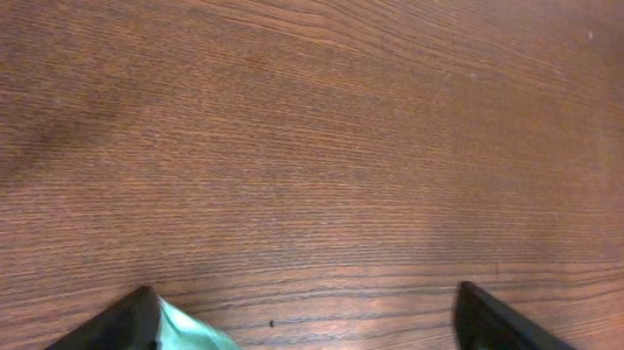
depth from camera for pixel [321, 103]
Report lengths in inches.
8.5 inches from the camera.

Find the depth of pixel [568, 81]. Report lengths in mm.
I'd estimate 355 millimeters.

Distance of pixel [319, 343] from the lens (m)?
Pixel [319, 343] sits about 0.192 meters away.

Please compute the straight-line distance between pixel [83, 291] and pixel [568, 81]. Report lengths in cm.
Straight line: 41.3 centimeters.

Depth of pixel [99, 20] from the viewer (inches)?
It's 6.5 inches away.

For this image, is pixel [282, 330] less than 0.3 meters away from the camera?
Yes

